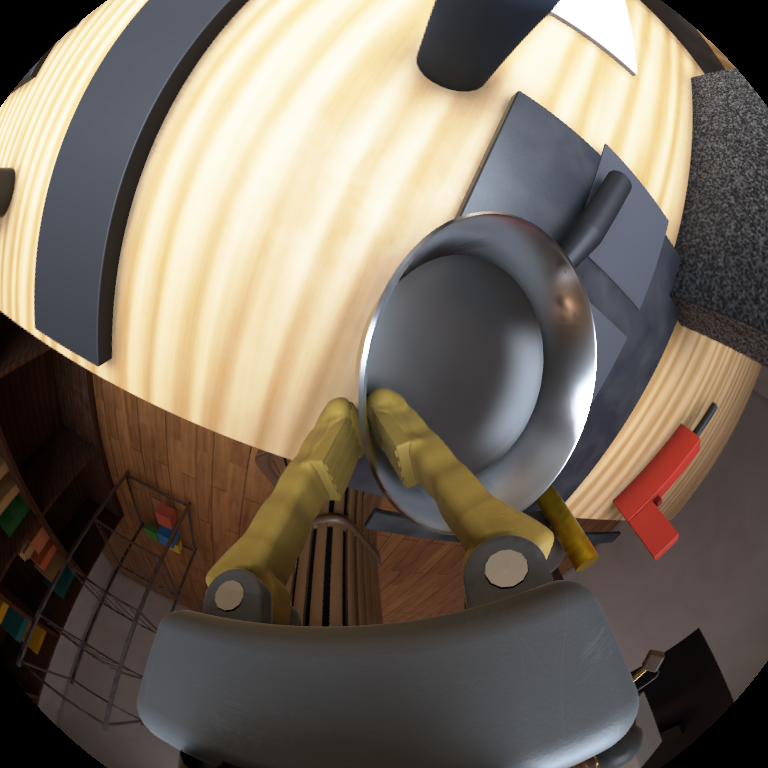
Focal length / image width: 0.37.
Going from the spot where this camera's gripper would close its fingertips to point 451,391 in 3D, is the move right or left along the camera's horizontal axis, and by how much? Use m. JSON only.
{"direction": "right", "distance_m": 0.048}

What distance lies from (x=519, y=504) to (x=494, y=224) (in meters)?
0.163

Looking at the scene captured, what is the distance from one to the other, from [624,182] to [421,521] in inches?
10.19

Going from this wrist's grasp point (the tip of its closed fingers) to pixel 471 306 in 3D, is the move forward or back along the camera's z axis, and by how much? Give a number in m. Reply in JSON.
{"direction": "forward", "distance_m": 0.025}

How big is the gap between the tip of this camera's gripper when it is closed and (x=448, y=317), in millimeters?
72

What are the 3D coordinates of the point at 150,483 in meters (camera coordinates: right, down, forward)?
(-1.363, 0.581, 1.202)

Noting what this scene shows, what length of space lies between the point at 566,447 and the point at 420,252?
164 mm

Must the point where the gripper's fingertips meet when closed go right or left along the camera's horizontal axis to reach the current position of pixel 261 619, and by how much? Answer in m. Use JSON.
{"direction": "left", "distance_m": 0.019}

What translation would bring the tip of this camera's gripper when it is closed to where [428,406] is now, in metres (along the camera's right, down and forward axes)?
(0.033, -0.004, 0.025)

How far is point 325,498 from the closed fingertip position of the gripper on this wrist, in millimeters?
45

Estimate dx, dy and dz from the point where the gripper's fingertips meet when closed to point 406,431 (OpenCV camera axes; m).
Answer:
(0.016, 0.001, -0.034)

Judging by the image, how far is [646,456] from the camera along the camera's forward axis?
299 millimetres

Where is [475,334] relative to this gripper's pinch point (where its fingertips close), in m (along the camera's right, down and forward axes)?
(0.063, -0.046, 0.029)

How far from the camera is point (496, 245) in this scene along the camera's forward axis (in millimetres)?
140

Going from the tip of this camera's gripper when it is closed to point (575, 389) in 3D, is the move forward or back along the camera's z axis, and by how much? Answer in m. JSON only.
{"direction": "forward", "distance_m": 0.040}

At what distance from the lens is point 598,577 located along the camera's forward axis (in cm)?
170.7

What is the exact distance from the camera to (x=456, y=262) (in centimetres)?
15.0

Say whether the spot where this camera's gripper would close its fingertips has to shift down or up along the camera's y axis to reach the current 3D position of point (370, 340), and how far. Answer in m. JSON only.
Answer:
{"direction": "up", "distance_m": 0.031}

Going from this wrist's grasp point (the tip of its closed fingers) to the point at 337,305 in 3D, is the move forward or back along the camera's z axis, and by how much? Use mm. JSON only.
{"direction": "forward", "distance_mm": 55}

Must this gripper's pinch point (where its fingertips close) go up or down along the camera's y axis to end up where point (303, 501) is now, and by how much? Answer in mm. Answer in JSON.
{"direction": "down", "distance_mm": 24}
